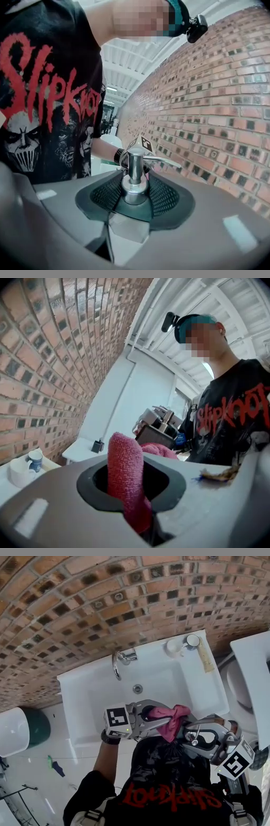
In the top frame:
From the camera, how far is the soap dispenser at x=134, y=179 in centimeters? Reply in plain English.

10 centimetres.

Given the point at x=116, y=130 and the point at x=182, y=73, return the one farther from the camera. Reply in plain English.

The point at x=116, y=130 is the more distant one.

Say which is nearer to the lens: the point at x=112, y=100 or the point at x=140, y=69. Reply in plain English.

The point at x=140, y=69 is in front.

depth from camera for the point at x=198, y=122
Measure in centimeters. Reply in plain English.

Somewhere near 44 centimetres.

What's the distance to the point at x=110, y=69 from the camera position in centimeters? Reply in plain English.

I'd estimate 212 centimetres.

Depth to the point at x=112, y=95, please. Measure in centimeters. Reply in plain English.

411 centimetres, roughly.

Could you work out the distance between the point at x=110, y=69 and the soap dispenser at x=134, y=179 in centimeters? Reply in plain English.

Looks like 308 centimetres.

